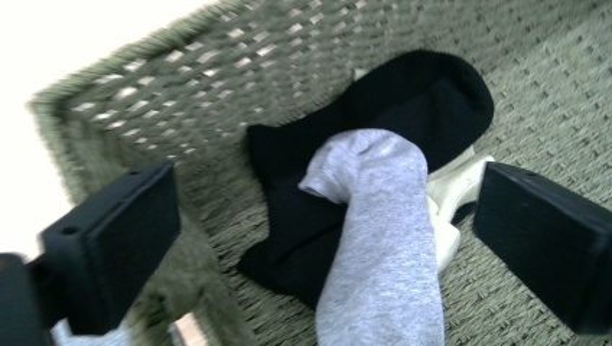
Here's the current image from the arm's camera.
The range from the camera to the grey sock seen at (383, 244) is 0.155 m.
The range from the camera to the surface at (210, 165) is 0.218 m.
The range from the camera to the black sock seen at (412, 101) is 0.204 m.
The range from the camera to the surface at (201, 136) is 0.185 m.
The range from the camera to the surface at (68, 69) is 0.254 m.
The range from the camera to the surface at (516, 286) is 0.194 m.
